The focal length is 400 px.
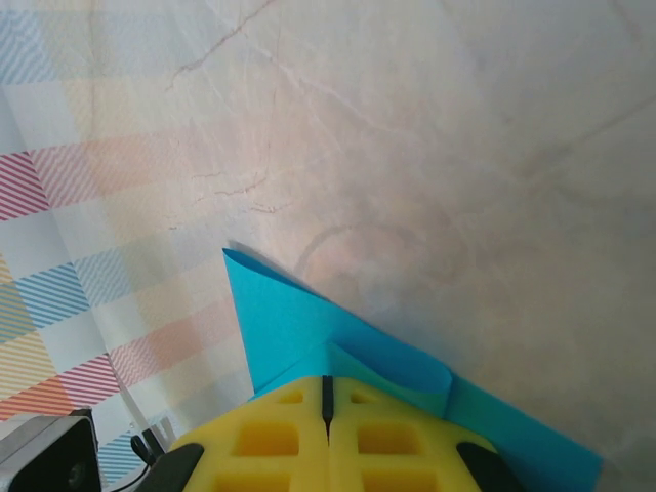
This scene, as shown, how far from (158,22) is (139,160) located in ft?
0.211

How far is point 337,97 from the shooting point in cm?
6.3

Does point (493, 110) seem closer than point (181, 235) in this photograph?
Yes

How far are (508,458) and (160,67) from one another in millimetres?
121

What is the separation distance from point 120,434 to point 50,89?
700 mm

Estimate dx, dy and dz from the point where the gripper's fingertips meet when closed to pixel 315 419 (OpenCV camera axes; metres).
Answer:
(-0.003, -0.005, -0.023)

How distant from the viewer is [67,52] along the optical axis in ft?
0.609

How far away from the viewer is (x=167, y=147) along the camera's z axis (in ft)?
0.418

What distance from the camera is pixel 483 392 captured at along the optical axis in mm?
61

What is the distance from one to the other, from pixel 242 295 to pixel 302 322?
0.027m

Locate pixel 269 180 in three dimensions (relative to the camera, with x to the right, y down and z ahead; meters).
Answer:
(-0.012, -0.014, 0.087)

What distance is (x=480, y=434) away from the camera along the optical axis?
0.064 meters

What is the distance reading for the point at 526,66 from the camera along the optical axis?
41 millimetres

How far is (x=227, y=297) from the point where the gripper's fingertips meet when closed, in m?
0.055

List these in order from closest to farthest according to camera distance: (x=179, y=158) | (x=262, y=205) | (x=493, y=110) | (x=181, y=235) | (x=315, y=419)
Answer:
(x=493, y=110)
(x=315, y=419)
(x=262, y=205)
(x=179, y=158)
(x=181, y=235)

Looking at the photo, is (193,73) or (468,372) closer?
(468,372)

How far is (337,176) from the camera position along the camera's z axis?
0.069 metres

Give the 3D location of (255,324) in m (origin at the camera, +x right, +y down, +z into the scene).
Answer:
(-0.019, 0.022, 0.115)

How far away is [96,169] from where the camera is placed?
22.5cm

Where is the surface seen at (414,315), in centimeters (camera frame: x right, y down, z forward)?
(1.5, 1.1, 6.7)

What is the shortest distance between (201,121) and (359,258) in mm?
59

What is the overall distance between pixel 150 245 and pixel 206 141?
0.102 m

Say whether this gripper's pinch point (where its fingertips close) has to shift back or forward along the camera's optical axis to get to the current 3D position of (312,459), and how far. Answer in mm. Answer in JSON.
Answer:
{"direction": "back", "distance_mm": 34}

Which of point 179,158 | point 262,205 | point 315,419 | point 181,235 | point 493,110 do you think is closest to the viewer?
point 493,110

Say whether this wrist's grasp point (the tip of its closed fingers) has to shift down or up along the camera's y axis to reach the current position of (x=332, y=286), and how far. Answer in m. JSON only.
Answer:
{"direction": "up", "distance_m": 0.027}

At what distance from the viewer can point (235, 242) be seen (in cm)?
11.2
